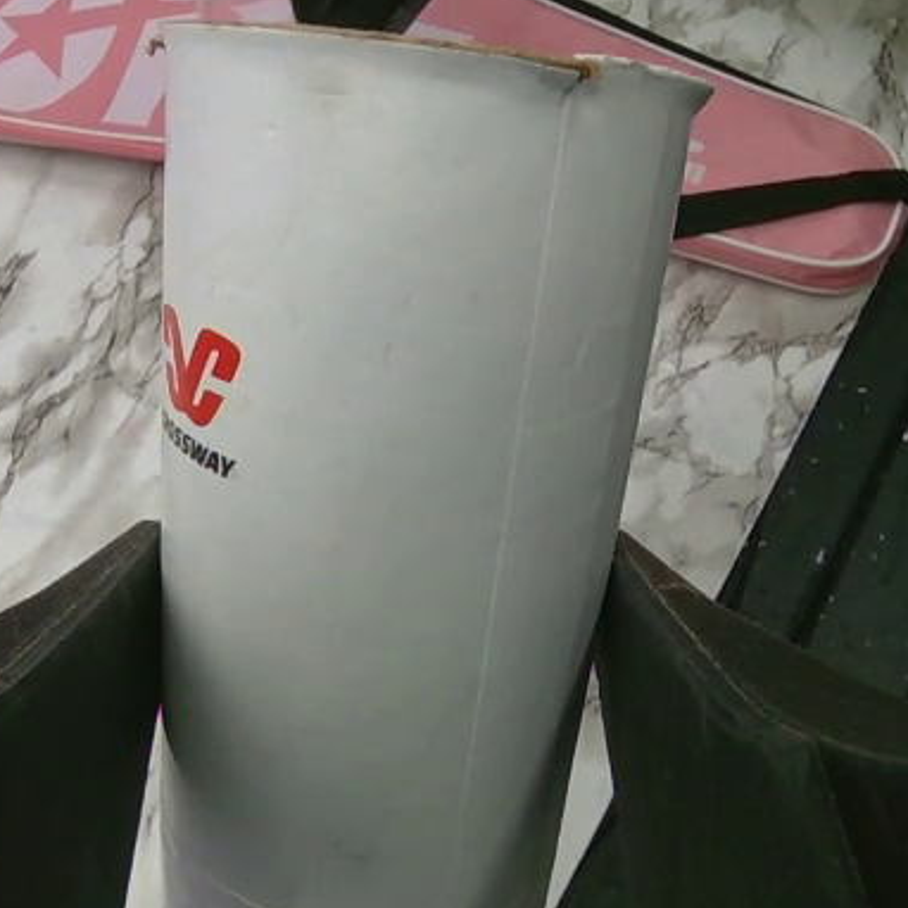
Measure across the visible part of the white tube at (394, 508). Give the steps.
Actual size ≈ 5.6 cm
Opposite edges: (164, 505), (616, 512)
Size in pixels = sqrt((616 - 164)^2 + (512 - 505)^2) = 452 px
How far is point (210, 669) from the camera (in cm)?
11.3
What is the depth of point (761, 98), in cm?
44.6
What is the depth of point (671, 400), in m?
0.409
